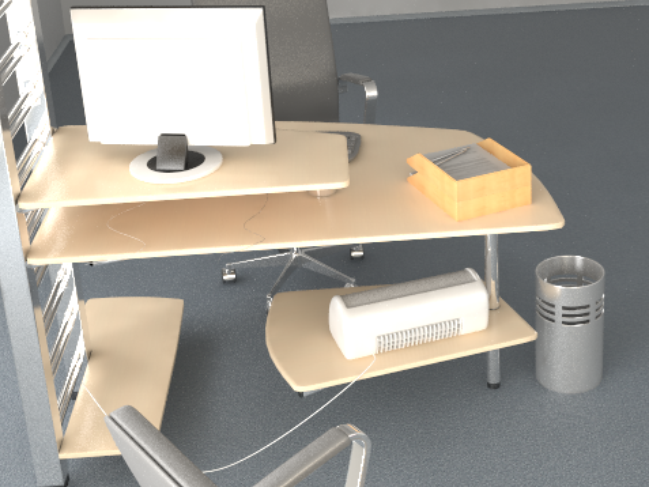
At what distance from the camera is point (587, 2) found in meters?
7.50

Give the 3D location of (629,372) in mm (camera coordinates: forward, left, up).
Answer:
(3794, -958, -403)

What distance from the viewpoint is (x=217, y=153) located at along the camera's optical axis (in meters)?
3.26

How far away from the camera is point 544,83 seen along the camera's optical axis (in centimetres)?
626

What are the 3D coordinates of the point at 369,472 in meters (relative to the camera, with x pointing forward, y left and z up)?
(3.45, -0.13, -0.64)

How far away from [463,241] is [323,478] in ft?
4.94

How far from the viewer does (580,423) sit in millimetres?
3572

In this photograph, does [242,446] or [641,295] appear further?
[641,295]

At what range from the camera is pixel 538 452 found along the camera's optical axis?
11.4 feet

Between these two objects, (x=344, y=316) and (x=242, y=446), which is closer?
(x=344, y=316)

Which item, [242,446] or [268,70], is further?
[242,446]

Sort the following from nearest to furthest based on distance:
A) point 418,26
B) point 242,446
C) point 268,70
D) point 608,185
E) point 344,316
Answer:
point 268,70 < point 344,316 < point 242,446 < point 608,185 < point 418,26

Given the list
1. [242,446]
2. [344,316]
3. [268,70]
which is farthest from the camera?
[242,446]

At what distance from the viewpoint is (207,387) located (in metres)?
3.90

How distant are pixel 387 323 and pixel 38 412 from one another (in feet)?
3.19

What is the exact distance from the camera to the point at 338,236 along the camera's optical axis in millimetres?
3141

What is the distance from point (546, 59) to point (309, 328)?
3.51 metres

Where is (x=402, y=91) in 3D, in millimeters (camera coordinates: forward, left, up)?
(6292, -407, 797)

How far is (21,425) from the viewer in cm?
379

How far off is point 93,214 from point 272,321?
65 centimetres

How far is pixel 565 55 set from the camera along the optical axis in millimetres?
6673

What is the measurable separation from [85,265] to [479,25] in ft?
11.4

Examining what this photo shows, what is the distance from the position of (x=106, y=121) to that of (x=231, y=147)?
1.13ft
